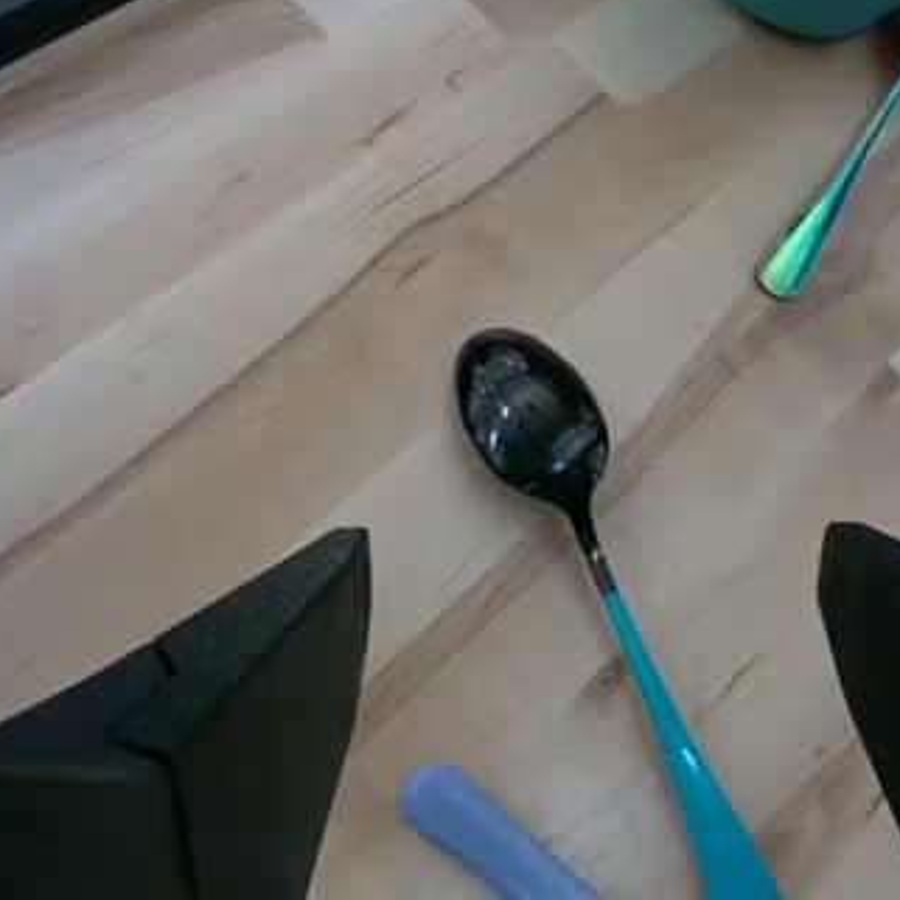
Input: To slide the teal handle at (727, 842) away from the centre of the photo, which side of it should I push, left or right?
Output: left
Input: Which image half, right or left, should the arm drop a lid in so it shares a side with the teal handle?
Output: right
